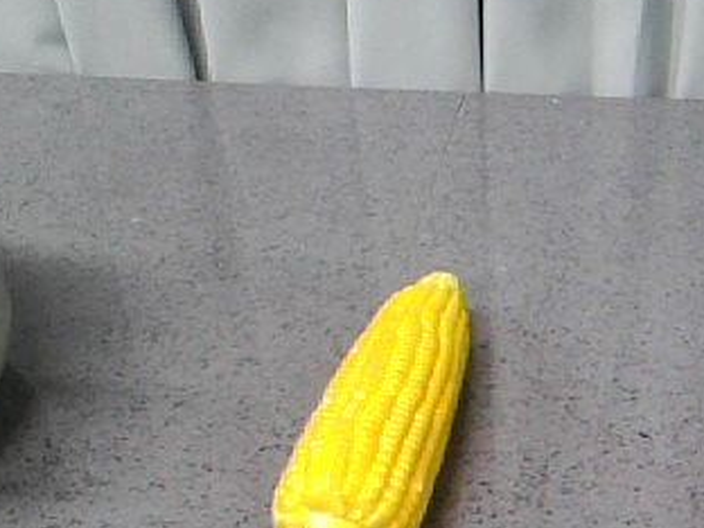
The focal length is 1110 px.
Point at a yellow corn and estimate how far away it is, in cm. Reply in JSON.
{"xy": [350, 502], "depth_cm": 36.5}
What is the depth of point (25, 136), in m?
0.700
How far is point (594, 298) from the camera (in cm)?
54.4
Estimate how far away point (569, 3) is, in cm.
72.1
